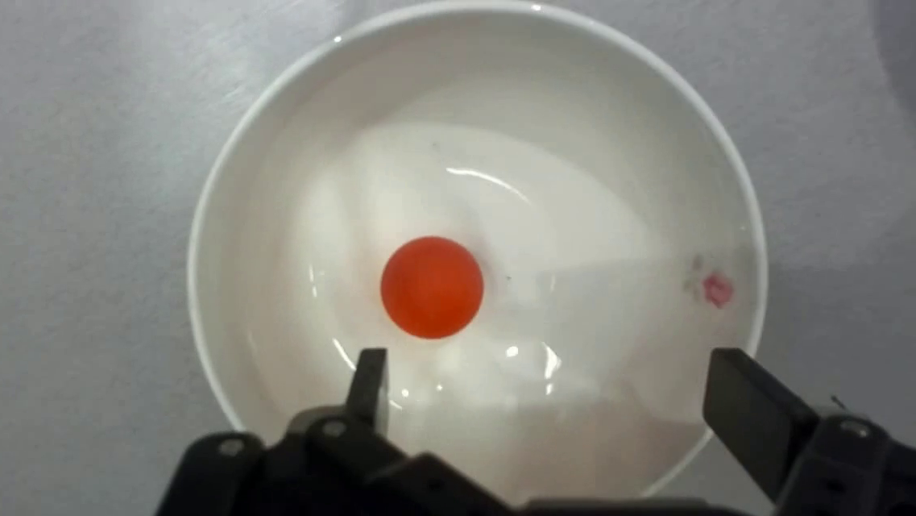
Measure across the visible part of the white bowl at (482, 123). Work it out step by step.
Actual size: about 16.9 cm
Edges: (211, 175), (763, 311)
Size in pixels = sqrt((763 - 211)^2 + (311 - 175)^2) = 569 px
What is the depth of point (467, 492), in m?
0.09
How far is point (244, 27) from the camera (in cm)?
23.5
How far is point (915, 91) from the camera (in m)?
0.23
